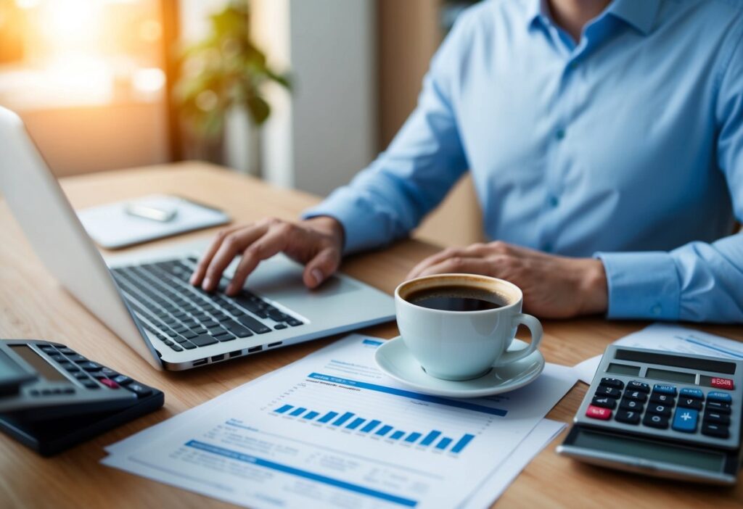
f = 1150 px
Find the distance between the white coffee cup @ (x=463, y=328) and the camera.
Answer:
about 936 millimetres
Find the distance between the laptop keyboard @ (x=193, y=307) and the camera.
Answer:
about 1140 millimetres
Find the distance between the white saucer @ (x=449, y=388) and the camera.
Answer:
about 958 millimetres
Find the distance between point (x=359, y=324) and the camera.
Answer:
about 1109 millimetres
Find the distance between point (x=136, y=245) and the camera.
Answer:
about 1414 millimetres
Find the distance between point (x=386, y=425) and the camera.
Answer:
about 927 millimetres
